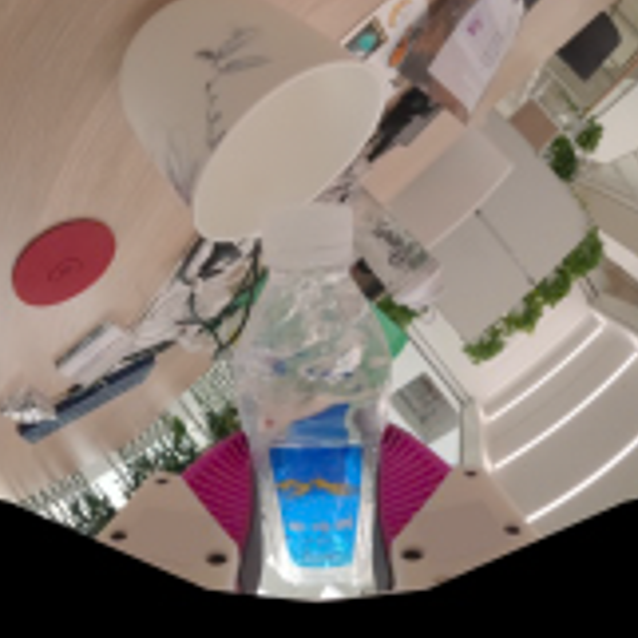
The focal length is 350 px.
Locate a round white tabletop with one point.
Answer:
(271,132)

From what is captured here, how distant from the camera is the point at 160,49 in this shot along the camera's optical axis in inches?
3.27

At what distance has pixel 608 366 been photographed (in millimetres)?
5004

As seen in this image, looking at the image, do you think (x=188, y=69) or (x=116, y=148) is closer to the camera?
(x=188, y=69)

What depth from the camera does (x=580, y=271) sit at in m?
2.300

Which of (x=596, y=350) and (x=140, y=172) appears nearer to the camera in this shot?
(x=140, y=172)

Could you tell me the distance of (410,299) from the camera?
0.487 metres

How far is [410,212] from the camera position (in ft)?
2.785

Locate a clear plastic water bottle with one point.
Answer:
(319, 473)

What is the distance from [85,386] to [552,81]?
12.276 feet

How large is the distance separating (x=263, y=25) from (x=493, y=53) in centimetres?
40.5

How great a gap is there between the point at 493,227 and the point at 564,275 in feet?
2.600

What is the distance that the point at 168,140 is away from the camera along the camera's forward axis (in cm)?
9.1

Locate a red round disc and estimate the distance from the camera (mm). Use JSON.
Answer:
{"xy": [61, 259], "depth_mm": 187}

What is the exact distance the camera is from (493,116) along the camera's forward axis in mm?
2212

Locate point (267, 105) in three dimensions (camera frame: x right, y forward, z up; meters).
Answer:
(-0.014, 0.080, 0.057)

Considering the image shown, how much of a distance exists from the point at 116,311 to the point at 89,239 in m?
0.140

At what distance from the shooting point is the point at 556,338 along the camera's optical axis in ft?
20.752

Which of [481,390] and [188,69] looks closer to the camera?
[188,69]

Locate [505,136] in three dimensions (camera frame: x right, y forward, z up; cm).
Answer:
(152.8, 222.3, 144.3)
